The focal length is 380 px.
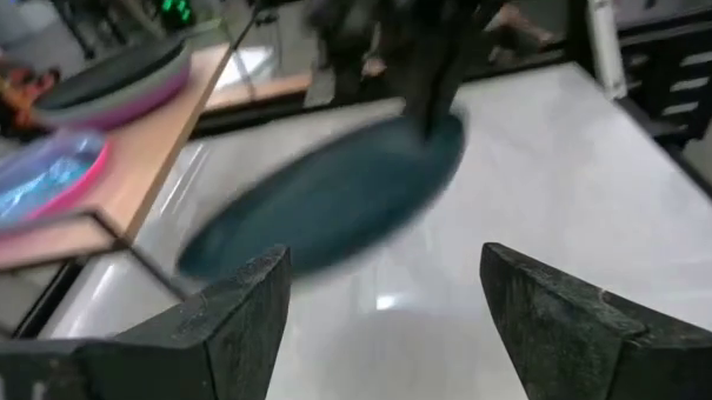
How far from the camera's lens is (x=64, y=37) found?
3.841 metres

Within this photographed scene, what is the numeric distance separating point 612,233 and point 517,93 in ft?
0.917

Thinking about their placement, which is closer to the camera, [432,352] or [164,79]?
[432,352]

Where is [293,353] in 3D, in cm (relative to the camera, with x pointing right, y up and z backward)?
(-5.6, -13.9, -34.3)

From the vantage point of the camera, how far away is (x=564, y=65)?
0.590 metres

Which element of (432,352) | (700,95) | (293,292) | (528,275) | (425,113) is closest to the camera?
(528,275)

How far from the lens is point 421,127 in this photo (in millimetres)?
282

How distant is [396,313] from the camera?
349mm

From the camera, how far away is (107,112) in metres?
0.400

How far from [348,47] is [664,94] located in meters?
0.501

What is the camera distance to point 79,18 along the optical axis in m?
3.440

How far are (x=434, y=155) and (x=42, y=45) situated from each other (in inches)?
202.00

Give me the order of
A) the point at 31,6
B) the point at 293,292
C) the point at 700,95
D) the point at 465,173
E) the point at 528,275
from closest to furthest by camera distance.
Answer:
the point at 528,275
the point at 293,292
the point at 465,173
the point at 700,95
the point at 31,6

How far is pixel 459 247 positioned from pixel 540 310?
316 millimetres

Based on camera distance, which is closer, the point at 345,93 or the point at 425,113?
the point at 425,113

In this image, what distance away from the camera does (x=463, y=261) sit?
14.69 inches

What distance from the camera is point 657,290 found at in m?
0.310

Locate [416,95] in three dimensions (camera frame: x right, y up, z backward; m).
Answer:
(0.042, 0.073, -0.267)

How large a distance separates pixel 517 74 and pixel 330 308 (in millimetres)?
474

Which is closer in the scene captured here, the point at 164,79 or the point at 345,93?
the point at 164,79

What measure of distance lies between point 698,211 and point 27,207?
603 mm

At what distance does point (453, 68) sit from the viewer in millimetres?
263

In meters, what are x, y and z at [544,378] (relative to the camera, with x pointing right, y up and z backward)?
(0.039, -0.037, -0.078)
